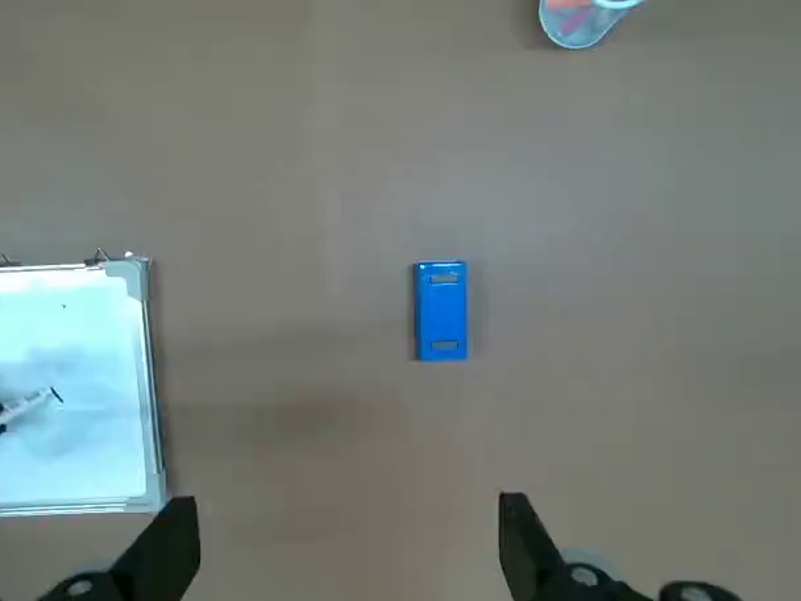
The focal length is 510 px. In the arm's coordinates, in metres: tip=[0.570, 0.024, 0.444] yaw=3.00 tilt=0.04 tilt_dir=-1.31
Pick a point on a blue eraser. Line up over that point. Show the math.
Blue eraser: at (439, 280)
Where the gripper would land: (380, 335)
Gap right in the picture ≈ 0.064 m
Gap up in the picture ≈ 0.064 m
Picture right, in the arm's axes = (cos(yaw), sin(yaw)) = (cos(3.00), sin(3.00)) = (-0.990, 0.141)
Picture up, in the arm's axes = (-sin(yaw), cos(yaw)) = (-0.141, -0.990)
Move = gap right × picture right + gap up × picture up = 0.064 × (-0.990, 0.141) + 0.064 × (-0.141, -0.990) = (-0.072, -0.054) m
Target = tip + move = (0.570, 0.024) + (-0.072, -0.054) = (0.498, -0.030) m
Distance to move = √((-0.072)² + (-0.054)²) = 0.090 m
Already lined up (within 0.02 m)? 0.090 ≥ 0.02, so no
